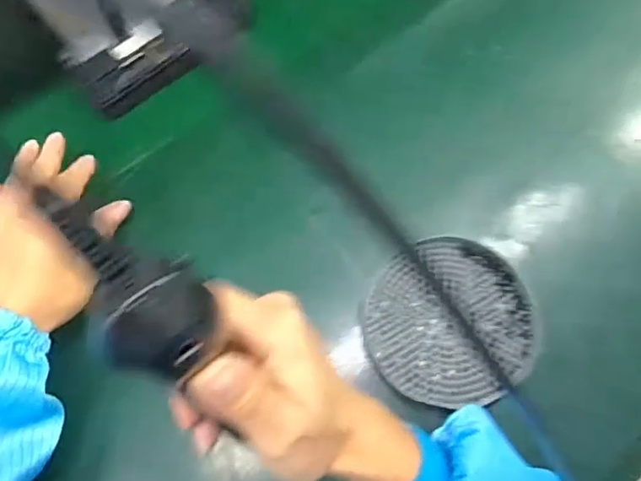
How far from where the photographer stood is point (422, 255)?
0.372 metres

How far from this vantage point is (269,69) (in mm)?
451

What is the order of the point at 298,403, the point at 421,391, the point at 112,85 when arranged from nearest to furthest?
the point at 298,403 < the point at 421,391 < the point at 112,85

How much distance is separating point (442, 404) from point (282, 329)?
0.529 ft

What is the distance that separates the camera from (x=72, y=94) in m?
0.432

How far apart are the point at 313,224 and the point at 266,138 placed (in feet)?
0.284

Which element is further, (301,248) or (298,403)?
(301,248)

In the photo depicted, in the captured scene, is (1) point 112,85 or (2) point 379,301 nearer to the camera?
(2) point 379,301

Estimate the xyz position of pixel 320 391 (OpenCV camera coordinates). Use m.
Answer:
(0.000, 0.066, 0.231)

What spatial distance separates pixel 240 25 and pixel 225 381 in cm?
34.2

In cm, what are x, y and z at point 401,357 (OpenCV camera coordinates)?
(5.5, 7.9, 35.7)

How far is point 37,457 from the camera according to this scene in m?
0.304

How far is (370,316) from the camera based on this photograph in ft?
1.188

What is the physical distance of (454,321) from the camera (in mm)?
363

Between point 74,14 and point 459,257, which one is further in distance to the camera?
point 74,14

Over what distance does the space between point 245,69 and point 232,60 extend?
0.013 m

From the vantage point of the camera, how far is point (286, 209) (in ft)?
1.569

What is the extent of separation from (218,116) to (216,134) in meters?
0.015

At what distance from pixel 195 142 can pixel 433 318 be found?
0.797 ft

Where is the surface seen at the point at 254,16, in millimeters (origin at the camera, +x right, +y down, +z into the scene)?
(-55, -186, 440)

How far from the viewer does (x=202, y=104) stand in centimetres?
44.4

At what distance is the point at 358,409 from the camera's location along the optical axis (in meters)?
0.256

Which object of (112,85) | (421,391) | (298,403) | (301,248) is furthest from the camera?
(301,248)
